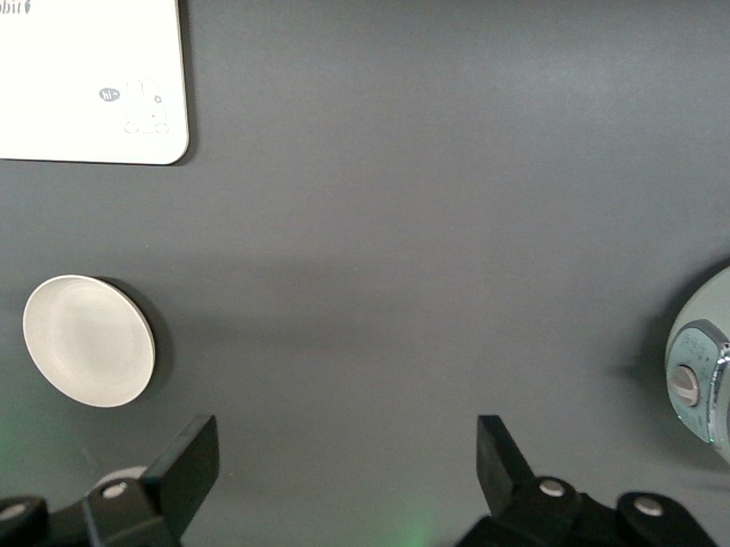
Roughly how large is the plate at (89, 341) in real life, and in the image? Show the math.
Actual size ≈ 19.7 cm
Opposite edges: (37, 288), (140, 391)
Size in the image = √((140 - 37)² + (391 - 288)²) = 146 px
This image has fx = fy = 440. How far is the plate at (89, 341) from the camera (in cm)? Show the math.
Depth = focal length × actual size / size in the image = 440 × 19.7 / 146 = 59.4 cm
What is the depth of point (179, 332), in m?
0.610
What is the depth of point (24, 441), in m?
0.713
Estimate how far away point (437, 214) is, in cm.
51.3
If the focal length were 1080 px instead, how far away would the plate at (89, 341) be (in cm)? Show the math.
Depth = focal length × actual size / size in the image = 1080 × 19.7 / 146 = 145.7 cm
